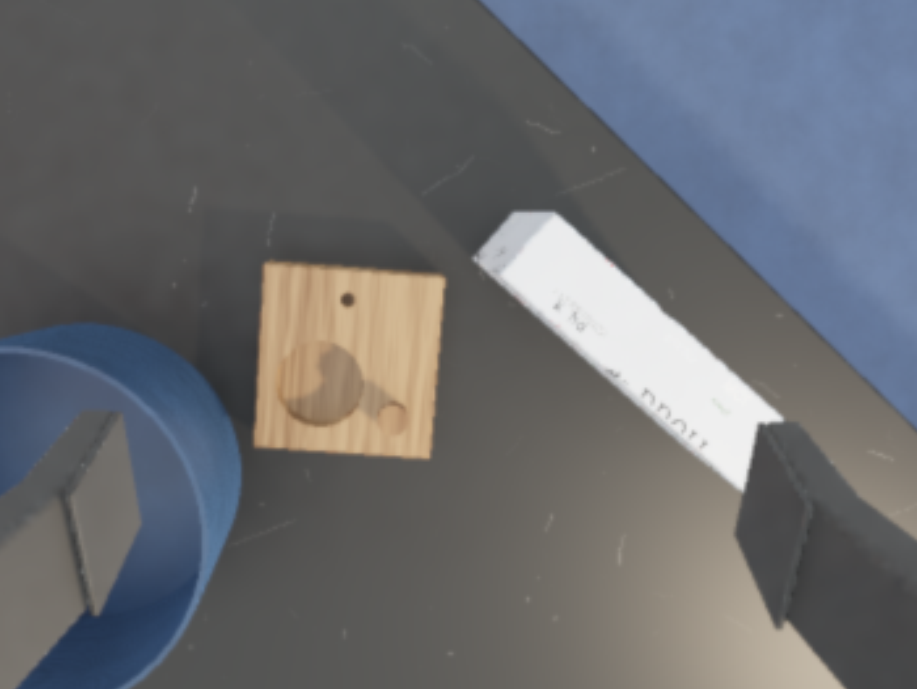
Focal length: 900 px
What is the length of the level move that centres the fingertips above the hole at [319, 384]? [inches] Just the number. 2
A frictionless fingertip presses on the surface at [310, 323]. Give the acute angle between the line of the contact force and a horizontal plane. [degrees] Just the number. 90
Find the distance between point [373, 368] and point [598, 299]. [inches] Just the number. 5
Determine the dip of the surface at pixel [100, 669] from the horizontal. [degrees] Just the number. 89
